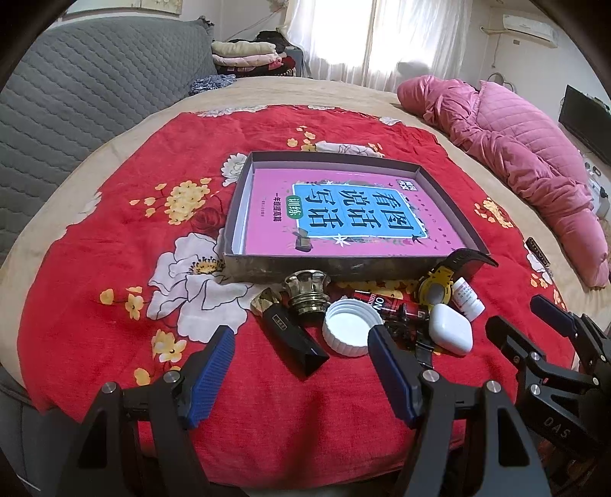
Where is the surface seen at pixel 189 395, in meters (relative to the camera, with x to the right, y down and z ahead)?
(-0.039, 0.044, 0.065)

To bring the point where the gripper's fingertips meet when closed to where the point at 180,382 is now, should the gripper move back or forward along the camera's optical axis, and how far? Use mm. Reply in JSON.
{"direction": "back", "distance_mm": 61}

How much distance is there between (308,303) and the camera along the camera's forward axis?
0.188m

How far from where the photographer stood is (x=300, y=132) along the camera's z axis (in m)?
0.440

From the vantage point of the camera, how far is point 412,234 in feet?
0.899

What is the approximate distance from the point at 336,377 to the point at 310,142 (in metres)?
0.434

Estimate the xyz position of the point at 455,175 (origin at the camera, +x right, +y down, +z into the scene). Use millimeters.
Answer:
(362, -218, 440)

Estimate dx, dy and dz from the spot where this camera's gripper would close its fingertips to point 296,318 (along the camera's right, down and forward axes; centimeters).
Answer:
(-0.5, 0.7, 5.7)

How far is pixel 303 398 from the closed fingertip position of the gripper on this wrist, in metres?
0.065

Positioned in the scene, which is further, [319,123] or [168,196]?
[319,123]

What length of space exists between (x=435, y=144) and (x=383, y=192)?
17.92 inches

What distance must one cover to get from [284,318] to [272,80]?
160.8cm

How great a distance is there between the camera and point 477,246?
9.54 inches

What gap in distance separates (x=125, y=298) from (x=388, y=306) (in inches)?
9.57

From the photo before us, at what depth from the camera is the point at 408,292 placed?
23.1 centimetres

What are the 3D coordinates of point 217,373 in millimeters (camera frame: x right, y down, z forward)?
(-37, 46, 90)

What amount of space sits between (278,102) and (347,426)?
0.899m

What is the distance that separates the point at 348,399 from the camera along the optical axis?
0.153 metres

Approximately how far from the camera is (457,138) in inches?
25.37

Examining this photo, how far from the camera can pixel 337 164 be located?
14.15 inches

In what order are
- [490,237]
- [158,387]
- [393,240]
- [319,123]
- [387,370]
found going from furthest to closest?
[319,123] → [490,237] → [393,240] → [387,370] → [158,387]

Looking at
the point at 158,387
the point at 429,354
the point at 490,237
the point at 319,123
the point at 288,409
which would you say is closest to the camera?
the point at 158,387

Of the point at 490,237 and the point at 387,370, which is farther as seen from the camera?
the point at 490,237

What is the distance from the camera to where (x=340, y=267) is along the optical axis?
0.211 meters

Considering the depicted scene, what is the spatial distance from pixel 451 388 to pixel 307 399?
115 millimetres

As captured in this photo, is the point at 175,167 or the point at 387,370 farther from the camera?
the point at 175,167

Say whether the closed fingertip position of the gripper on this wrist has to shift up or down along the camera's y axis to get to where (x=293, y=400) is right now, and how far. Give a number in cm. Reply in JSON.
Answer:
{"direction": "down", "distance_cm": 6.2}
